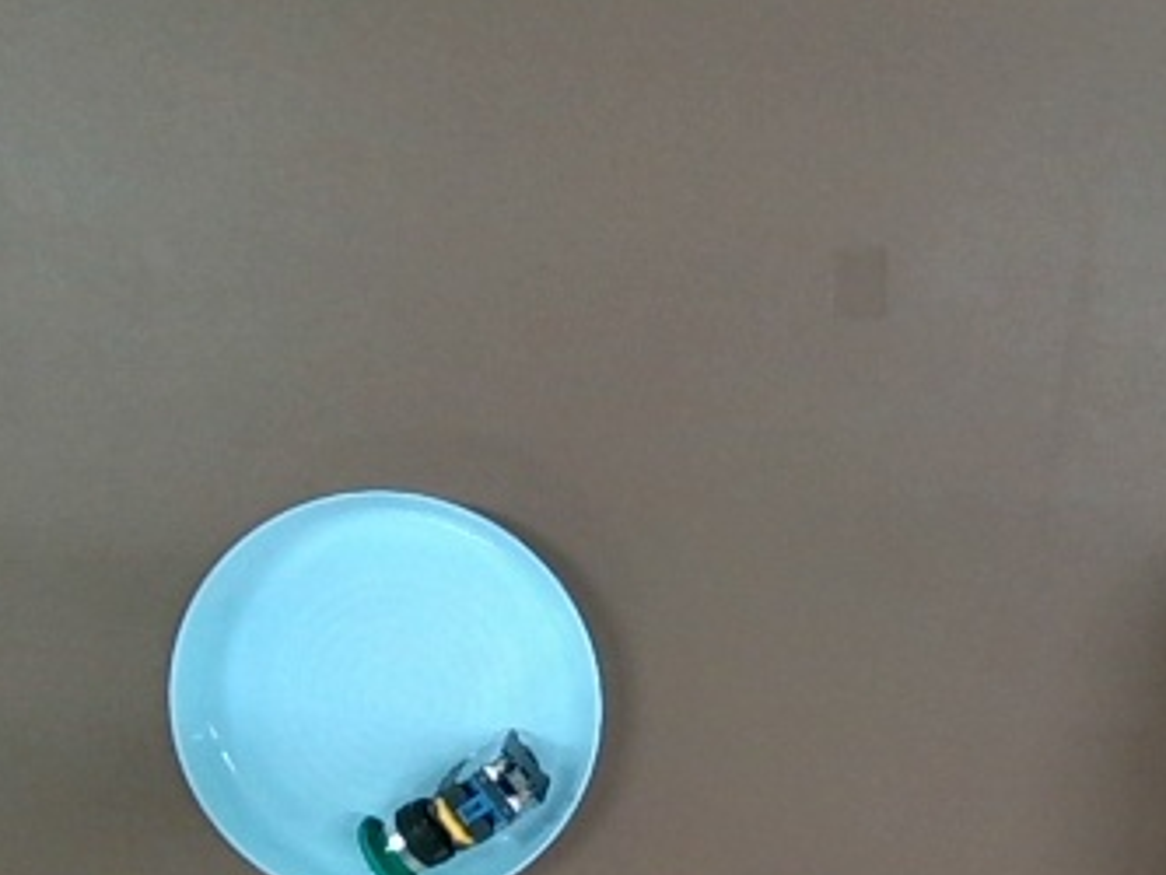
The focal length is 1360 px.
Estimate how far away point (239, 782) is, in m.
0.59
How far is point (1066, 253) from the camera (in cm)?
57.8
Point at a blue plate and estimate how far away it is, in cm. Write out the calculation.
Position in the image: (365, 645)
Edges: (169, 701), (600, 701)
Apparent size = 600 - 169 = 431 px
True size: about 18.5 cm
Distance = focal length * true size / apparent size = 1360 * 18.5 / 431 = 58.4 cm
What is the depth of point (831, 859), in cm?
61.2
